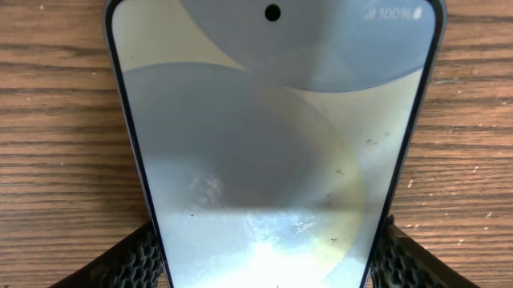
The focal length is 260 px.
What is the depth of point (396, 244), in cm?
7.7
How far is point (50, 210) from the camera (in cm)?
9.2
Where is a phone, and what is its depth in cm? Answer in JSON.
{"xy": [273, 86], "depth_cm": 6.4}
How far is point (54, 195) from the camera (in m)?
0.089
